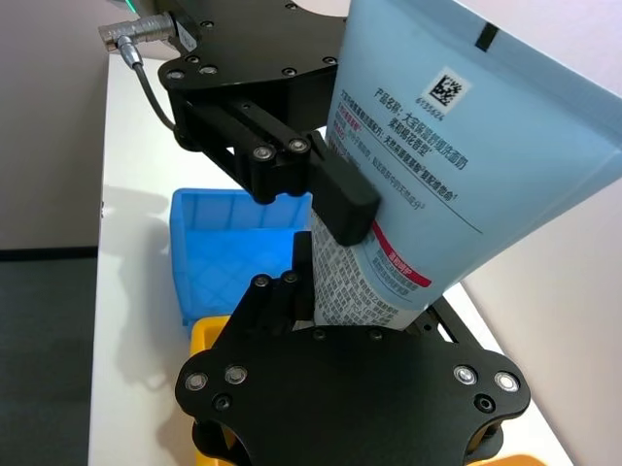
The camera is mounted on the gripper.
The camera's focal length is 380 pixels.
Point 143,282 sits 39.5 centimetres from the camera.
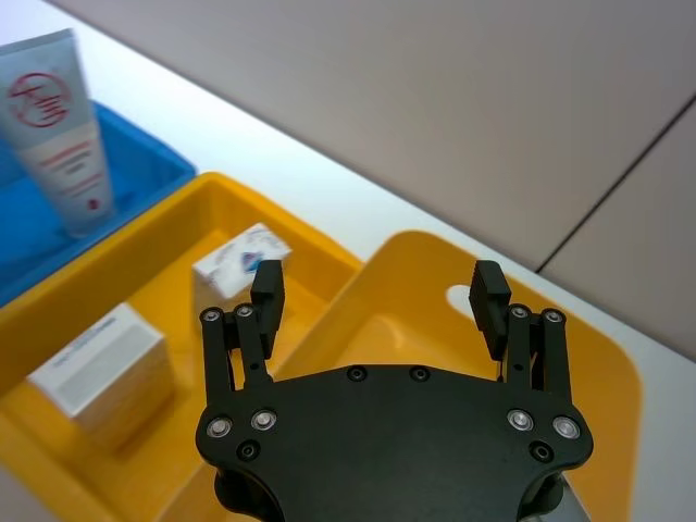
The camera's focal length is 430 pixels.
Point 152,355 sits 24.1 centimetres from the camera.
